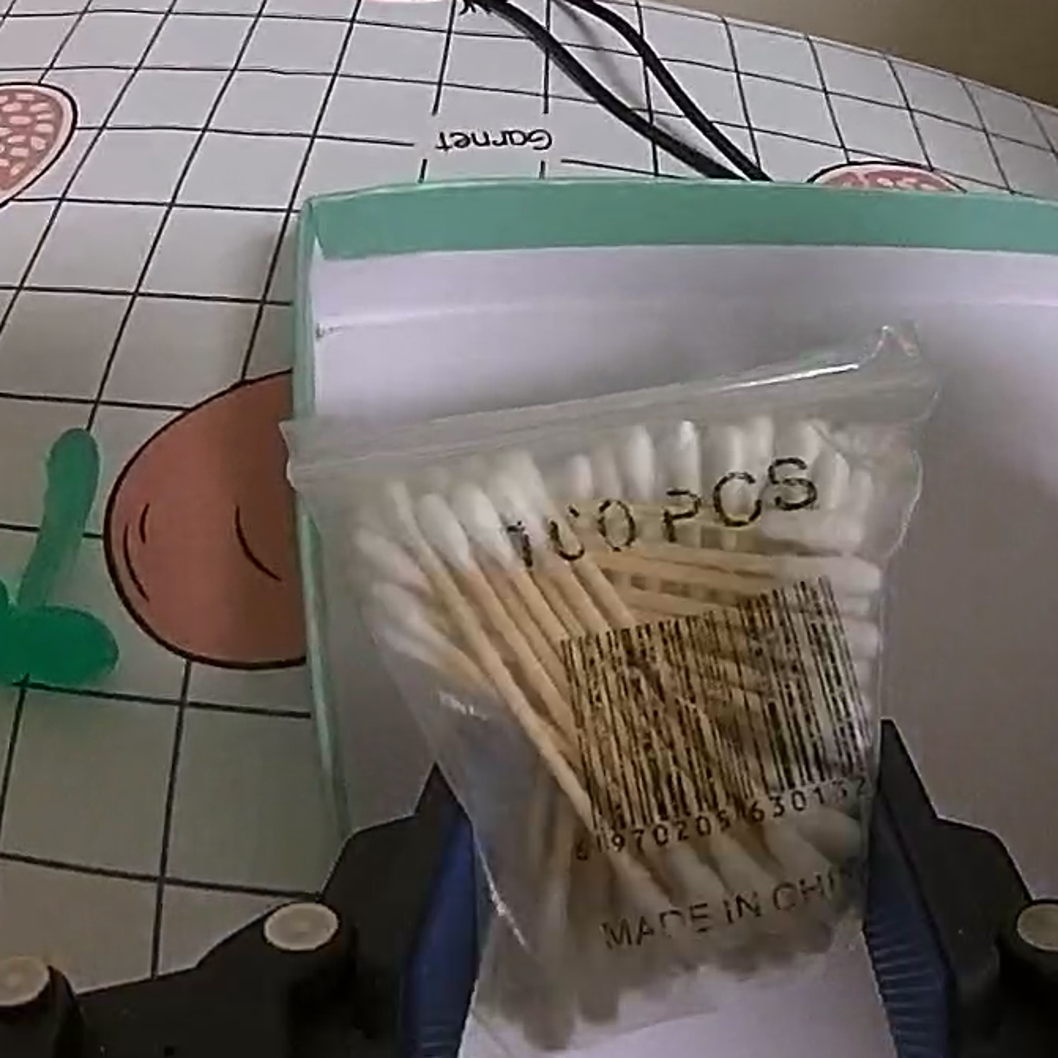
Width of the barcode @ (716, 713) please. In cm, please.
approx. 3.2 centimeters
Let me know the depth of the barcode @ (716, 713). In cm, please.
approx. 10.7 centimeters
